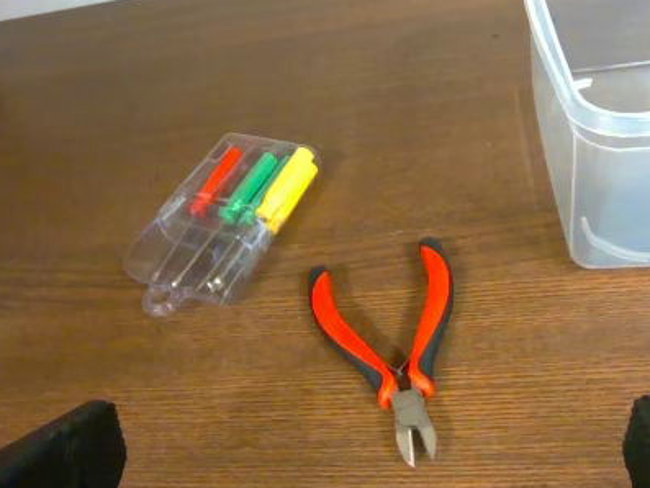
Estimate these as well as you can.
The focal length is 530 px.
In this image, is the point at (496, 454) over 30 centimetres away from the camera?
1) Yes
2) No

2) No

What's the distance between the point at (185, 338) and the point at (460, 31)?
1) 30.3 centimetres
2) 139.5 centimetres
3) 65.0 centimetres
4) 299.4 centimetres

1) 30.3 centimetres

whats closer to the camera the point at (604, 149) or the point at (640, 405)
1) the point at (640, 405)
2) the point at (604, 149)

1) the point at (640, 405)

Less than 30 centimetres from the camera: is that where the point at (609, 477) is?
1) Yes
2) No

1) Yes

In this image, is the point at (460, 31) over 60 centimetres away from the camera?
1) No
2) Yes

1) No

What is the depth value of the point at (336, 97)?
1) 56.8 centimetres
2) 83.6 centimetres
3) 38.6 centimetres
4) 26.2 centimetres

3) 38.6 centimetres

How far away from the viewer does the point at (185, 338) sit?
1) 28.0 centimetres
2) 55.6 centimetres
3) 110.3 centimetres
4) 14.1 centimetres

1) 28.0 centimetres

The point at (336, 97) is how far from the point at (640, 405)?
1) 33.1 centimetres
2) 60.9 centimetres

1) 33.1 centimetres

